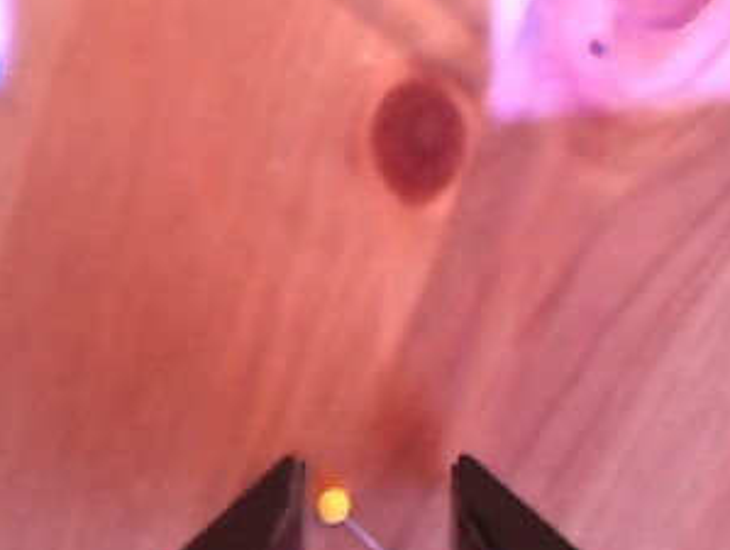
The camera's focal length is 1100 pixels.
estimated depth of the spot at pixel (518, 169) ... 12.7 centimetres
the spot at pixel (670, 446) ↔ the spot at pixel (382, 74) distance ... 6.1 centimetres
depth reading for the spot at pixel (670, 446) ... 14.2 centimetres
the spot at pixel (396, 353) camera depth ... 13.1 centimetres
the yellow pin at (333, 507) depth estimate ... 13.3 centimetres
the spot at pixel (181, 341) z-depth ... 12.5 centimetres
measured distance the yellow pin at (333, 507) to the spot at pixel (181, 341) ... 2.8 centimetres
